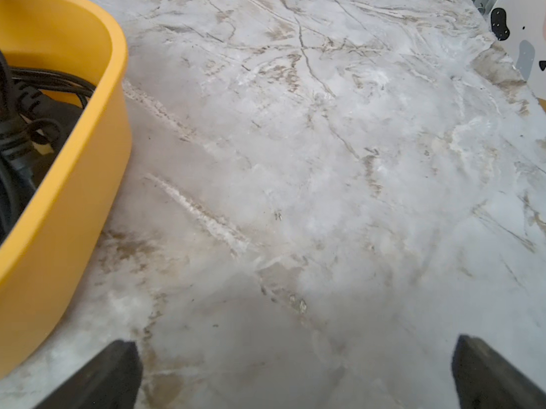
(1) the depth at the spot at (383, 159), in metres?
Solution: 0.212
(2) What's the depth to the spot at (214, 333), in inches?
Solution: 6.1
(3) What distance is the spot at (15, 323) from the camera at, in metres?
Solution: 0.116
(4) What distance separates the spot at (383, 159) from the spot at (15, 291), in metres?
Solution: 0.188
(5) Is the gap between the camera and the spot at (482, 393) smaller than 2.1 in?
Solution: No.
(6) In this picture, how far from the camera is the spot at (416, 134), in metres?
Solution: 0.227
